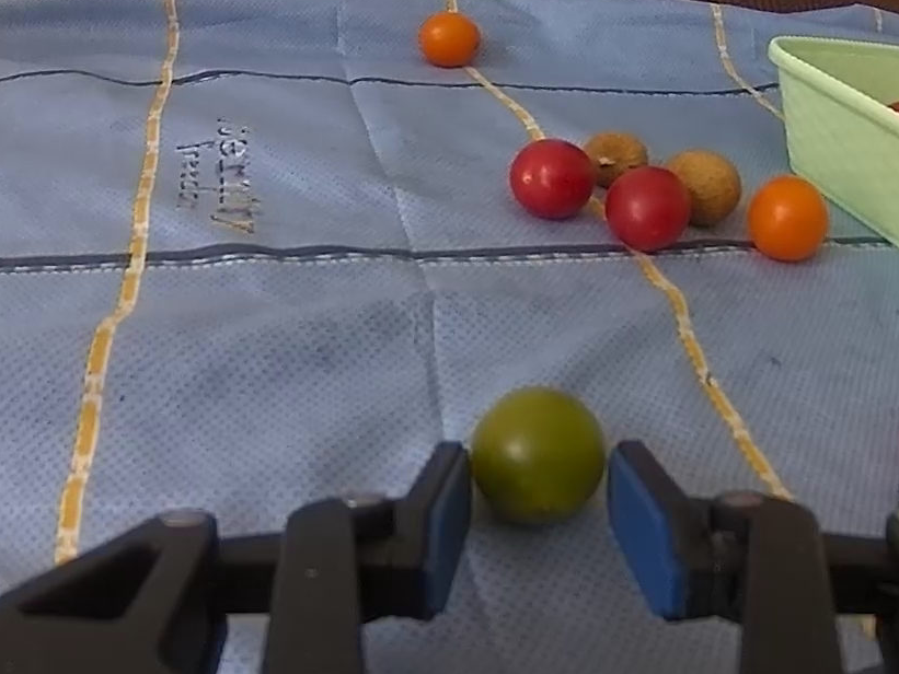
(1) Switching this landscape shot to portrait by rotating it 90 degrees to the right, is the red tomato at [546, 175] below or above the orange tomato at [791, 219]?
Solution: above
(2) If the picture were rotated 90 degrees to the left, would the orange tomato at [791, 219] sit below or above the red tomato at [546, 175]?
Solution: above
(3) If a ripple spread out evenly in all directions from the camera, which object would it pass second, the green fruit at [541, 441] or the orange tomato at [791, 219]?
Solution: the orange tomato
